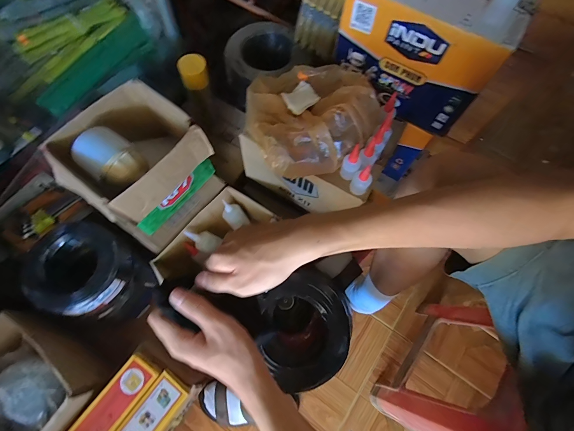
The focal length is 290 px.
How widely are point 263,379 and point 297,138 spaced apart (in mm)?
363

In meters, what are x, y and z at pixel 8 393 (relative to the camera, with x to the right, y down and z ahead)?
(-0.584, 0.374, 0.616)

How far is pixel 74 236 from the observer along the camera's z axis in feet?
2.346

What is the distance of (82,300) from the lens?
676 millimetres

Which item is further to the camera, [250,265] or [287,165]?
[287,165]

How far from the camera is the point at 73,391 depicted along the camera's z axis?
58.4cm

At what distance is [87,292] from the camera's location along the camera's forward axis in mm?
691

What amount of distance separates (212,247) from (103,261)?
0.270 metres

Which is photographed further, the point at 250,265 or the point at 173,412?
the point at 173,412

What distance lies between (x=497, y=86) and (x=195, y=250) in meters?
0.817

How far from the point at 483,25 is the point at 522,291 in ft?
1.260

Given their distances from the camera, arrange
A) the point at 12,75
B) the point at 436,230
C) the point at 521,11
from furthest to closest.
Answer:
the point at 12,75
the point at 521,11
the point at 436,230

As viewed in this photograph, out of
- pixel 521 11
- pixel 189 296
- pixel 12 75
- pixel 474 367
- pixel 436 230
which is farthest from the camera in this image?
pixel 474 367

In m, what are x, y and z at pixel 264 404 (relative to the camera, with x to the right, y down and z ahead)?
(-0.023, 0.190, 0.295)

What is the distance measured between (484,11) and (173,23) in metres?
0.667

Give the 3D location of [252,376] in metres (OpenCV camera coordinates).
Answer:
(-0.036, 0.166, 0.303)

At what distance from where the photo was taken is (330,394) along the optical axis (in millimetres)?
799

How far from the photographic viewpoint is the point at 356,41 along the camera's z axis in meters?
0.547

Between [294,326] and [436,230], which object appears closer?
[436,230]

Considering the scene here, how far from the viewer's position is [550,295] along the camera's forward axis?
32.5cm

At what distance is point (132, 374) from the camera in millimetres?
651

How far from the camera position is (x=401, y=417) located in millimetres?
663

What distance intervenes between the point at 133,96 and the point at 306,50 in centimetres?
43.6
